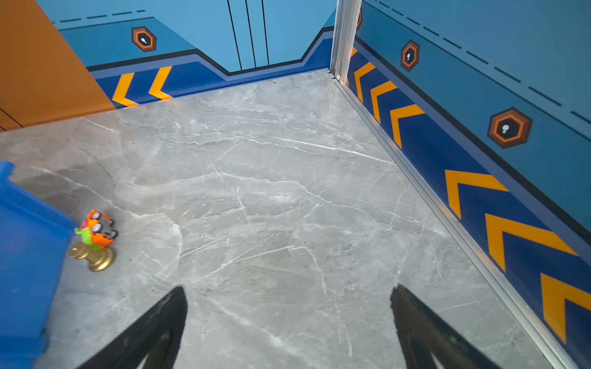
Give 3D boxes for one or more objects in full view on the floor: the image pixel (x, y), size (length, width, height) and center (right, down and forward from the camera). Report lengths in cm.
- brass knob: [98, 260], [2.6, 2.1, 4.5], [-25.4, 8.6, 25.7] cm

